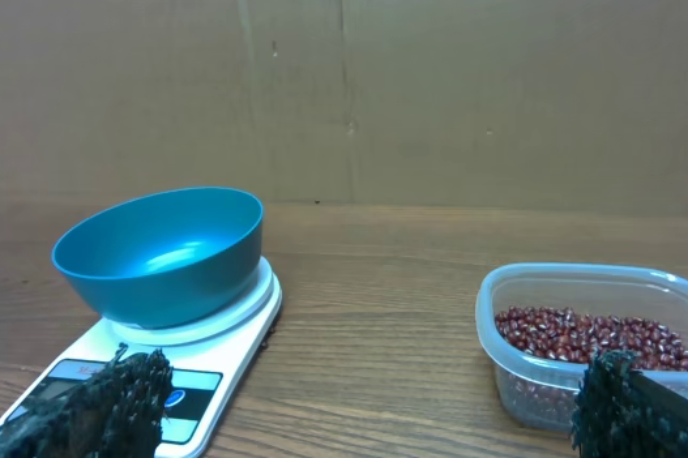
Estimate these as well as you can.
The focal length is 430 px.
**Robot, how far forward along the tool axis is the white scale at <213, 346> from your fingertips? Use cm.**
20 cm.

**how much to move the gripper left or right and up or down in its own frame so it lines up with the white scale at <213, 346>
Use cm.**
14 cm left and 16 cm down.

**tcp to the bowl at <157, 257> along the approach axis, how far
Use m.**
0.30 m.

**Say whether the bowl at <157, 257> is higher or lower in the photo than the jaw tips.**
Higher.

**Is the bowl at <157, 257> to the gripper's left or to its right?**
Left.

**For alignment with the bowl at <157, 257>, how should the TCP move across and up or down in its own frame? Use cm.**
23 cm left and 14 cm down.

